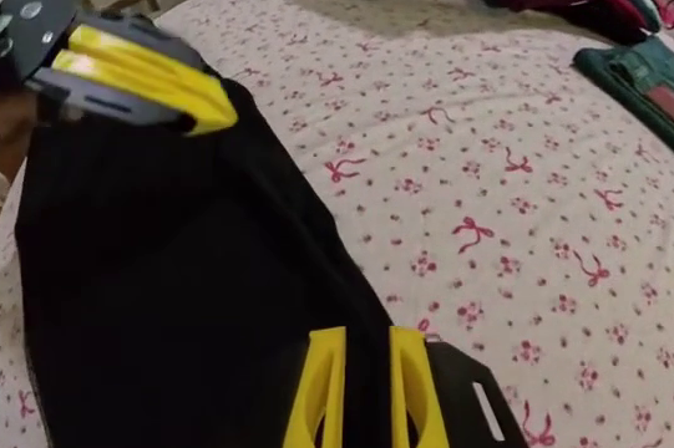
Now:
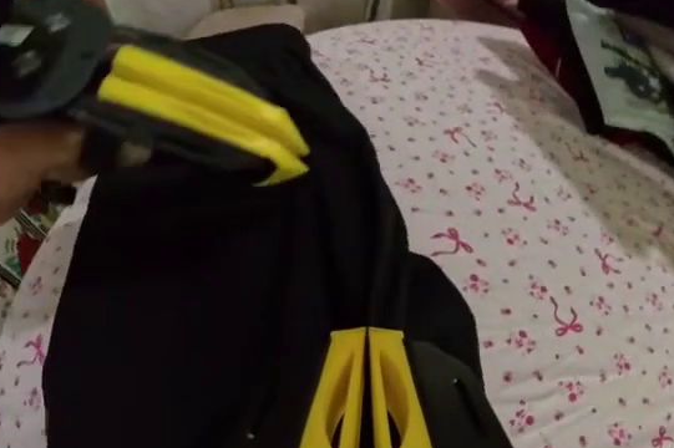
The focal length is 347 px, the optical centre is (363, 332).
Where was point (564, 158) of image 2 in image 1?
[337, 11]
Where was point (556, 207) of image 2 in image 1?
[324, 35]
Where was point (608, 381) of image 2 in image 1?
[369, 96]
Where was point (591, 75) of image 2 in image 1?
out of view
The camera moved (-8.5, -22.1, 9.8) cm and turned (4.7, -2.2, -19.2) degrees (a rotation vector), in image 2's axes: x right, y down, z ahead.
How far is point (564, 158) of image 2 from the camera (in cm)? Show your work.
In image 1: (337, 11)
Lens distortion: too large to triangulate
Depth: about 29.6 cm
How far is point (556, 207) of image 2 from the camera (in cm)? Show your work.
In image 1: (324, 35)
Lens distortion: too large to triangulate
Depth: about 26.6 cm
